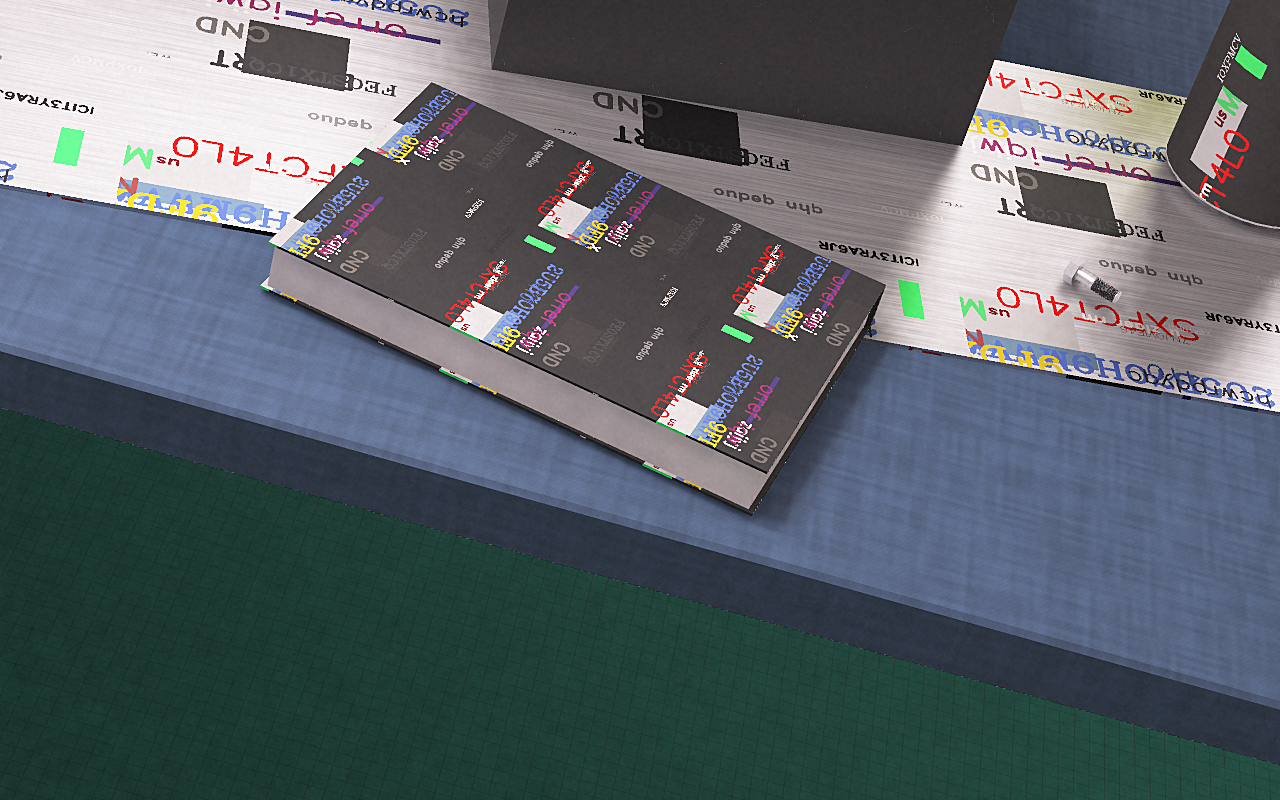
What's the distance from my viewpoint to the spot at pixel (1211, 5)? The depth is 128.2 cm.
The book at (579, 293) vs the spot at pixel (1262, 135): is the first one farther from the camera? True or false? False
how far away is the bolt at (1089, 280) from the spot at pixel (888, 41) Around 12.7 cm.
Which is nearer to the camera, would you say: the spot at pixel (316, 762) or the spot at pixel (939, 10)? The spot at pixel (939, 10), by the look of it.
